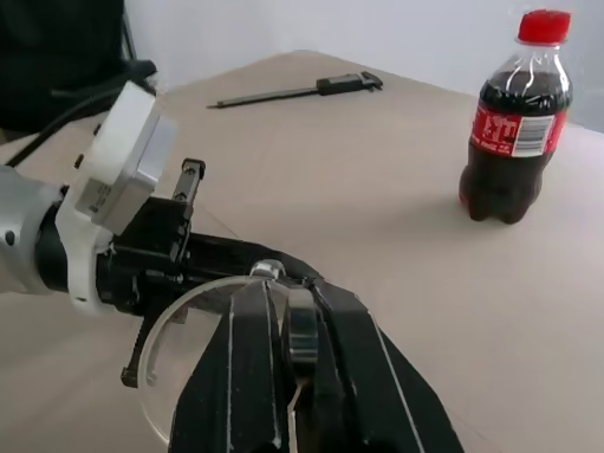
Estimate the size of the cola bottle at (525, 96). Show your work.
Real span ≈ 14.5 cm
Edges: (490, 217), (551, 11)
Span in the image = √((551 − 490)² + (217 − 11)²) = 215 px
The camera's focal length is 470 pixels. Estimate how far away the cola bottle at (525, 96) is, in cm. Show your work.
Depth = focal length × real span / span in the image = 470 × 14.5 / 215 = 31.7 cm
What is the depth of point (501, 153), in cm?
33.6
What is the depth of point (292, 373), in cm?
6.7
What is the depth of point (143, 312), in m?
0.234
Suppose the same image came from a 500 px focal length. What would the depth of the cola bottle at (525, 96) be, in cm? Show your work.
Depth = focal length × real span / span in the image = 500 × 14.5 / 215 = 33.7 cm
